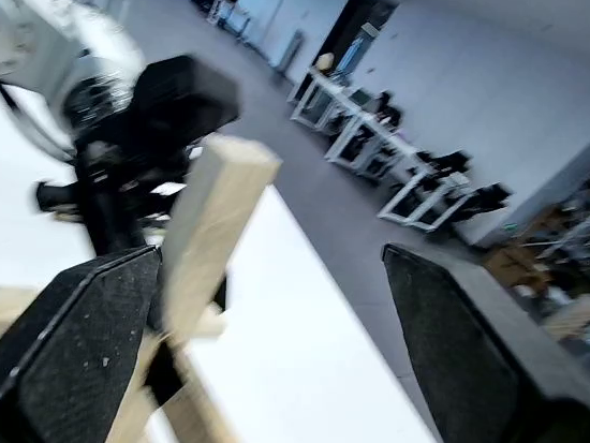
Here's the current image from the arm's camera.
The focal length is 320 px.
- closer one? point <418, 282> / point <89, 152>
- Point <418, 282>.
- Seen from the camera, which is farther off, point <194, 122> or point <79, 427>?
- Point <194, 122>.
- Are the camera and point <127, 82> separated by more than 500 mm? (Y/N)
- N.
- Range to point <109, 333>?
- 69 mm.
